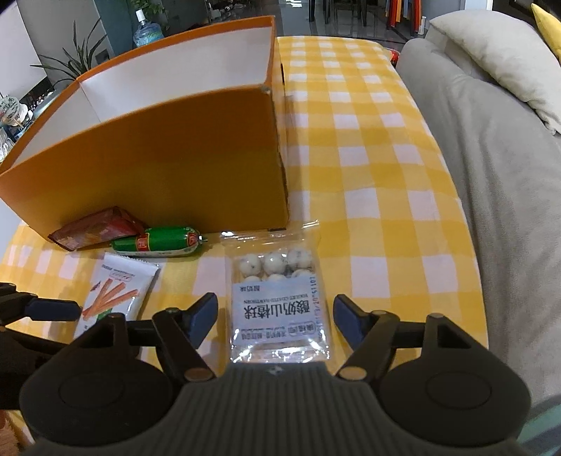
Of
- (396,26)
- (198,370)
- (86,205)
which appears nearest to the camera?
(198,370)

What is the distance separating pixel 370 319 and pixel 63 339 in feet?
0.814

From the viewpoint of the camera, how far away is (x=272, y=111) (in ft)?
0.388

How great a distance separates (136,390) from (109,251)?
0.207 meters

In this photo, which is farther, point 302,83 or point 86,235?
point 302,83

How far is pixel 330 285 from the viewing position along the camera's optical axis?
172 millimetres

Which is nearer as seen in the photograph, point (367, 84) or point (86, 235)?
point (86, 235)

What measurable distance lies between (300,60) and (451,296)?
428 mm

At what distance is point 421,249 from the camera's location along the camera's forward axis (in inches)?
6.94

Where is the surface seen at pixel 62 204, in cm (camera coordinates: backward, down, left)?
(-16.8, -2.7, 18.3)

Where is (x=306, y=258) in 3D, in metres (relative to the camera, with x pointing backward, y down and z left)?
(-0.170, 0.014, -0.019)

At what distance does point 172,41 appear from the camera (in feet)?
0.767

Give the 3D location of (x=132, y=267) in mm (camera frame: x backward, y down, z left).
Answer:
(-191, 25, 118)

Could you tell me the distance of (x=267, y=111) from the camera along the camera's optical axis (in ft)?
0.385

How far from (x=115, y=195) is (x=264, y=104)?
0.413 feet

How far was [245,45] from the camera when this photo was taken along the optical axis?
0.248 metres

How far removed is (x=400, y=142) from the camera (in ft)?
0.787

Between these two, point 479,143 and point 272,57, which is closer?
point 272,57

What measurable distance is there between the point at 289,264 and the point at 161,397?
13.0cm

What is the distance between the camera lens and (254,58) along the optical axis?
26.3cm

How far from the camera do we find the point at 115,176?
0.484 feet

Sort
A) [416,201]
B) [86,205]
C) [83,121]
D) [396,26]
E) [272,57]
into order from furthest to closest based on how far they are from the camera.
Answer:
1. [396,26]
2. [83,121]
3. [416,201]
4. [86,205]
5. [272,57]

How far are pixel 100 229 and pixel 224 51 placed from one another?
9.56 inches
